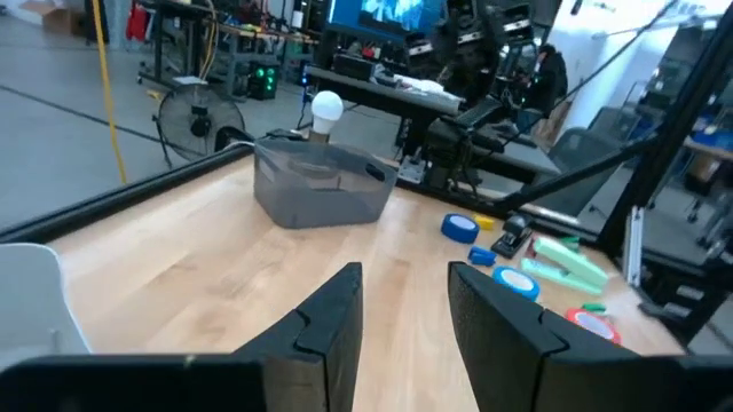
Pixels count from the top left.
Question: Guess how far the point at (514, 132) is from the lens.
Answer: 143.6cm

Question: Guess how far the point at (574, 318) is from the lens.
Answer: 43.5cm

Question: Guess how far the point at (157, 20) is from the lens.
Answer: 381.1cm

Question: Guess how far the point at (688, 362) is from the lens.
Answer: 3.5cm

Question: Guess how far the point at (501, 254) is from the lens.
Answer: 59.8cm

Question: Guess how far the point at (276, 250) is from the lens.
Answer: 45.0cm

